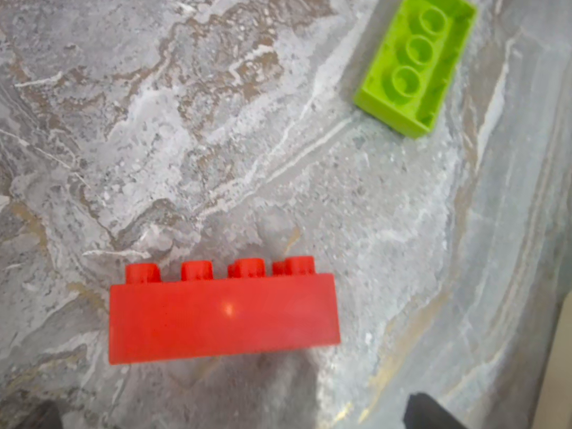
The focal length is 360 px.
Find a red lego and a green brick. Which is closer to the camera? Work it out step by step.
Red lego: at (199, 316), depth: about 9.7 cm
Green brick: at (408, 80), depth: about 14.9 cm
Compare the depths: 9.7 < 14.9
Closer to the camera: red lego
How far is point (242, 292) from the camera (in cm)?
10.0
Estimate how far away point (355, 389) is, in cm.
13.0
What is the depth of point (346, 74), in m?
0.155
